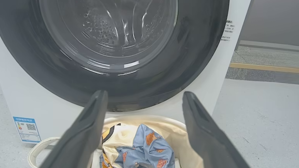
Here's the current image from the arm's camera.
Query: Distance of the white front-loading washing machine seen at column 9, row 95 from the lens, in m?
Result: 0.535m
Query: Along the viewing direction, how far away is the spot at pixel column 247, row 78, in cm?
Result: 125.4cm
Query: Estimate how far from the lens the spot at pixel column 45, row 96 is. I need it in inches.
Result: 20.8in
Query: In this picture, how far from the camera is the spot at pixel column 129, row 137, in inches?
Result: 17.9in
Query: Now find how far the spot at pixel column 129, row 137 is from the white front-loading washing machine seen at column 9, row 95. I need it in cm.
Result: 37.2cm
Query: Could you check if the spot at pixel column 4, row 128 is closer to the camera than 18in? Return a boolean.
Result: False
